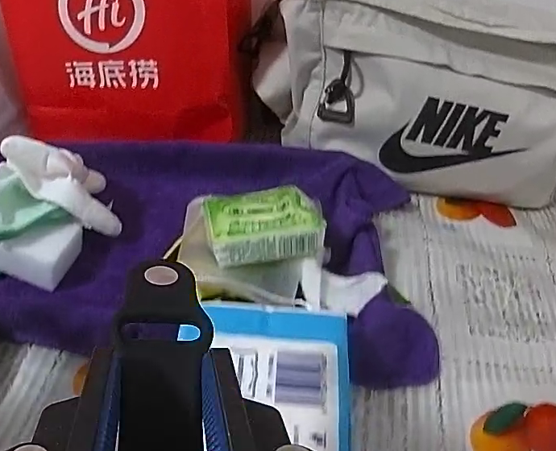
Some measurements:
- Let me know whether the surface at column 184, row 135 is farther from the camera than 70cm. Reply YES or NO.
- NO
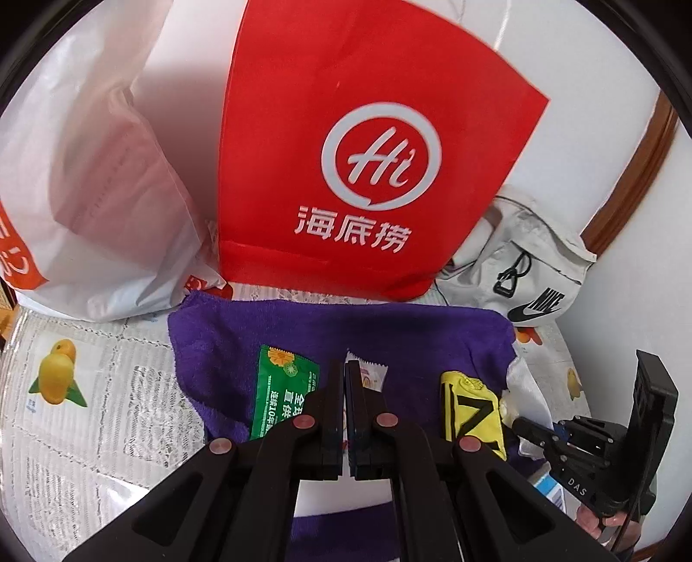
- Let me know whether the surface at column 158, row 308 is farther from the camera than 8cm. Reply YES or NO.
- YES
